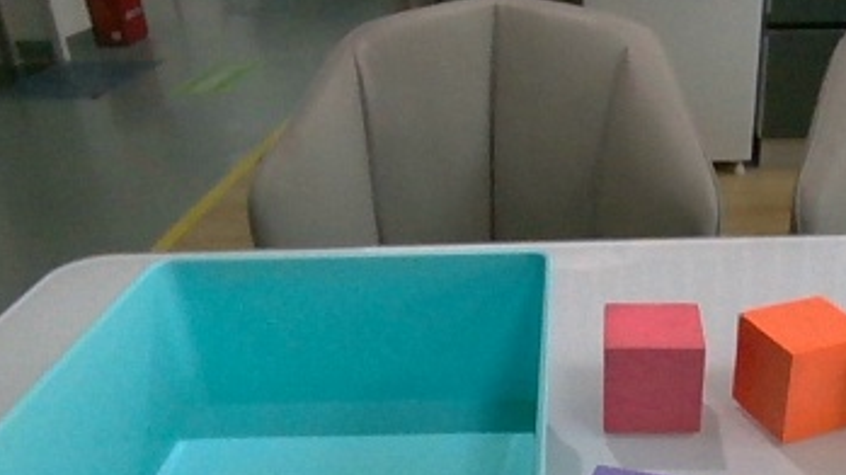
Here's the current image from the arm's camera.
Prompt: right or left: where does the pink cube at [658, 352] have to go to get to the turquoise bin at [311, 432]?
Response: left

Prompt: Is the pink cube at [658, 352] more than 3 cm wide from edge to edge?
Response: Yes.

Prompt: To reach the turquoise bin at [311, 432], which vertical direction in the picture must the pink cube at [658, 352] travel?
Response: down

